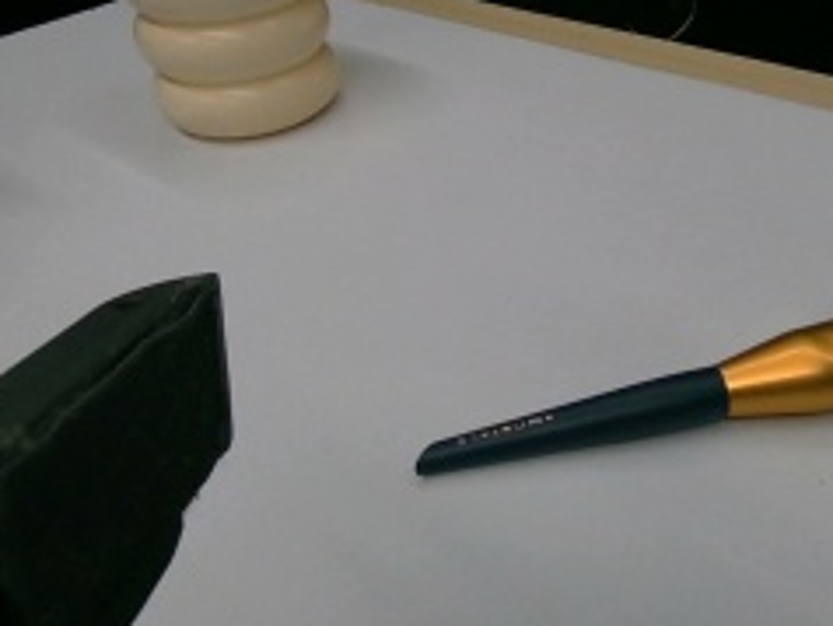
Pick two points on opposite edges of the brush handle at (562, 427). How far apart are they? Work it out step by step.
Real size ≈ 9.4 cm
Opposite edges: (422, 458), (723, 392)
Size in the image = √((723 − 422)² + (458 − 392)²) = 308 px
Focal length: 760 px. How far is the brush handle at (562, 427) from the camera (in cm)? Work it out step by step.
Depth = focal length × real size / size in the image = 760 × 9.4 / 308 = 23.2 cm
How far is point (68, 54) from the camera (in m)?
0.52
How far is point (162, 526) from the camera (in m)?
0.07
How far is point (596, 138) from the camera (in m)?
0.40
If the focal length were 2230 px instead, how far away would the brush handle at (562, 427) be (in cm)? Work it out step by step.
Depth = focal length × real size / size in the image = 2230 × 9.4 / 308 = 68.1 cm
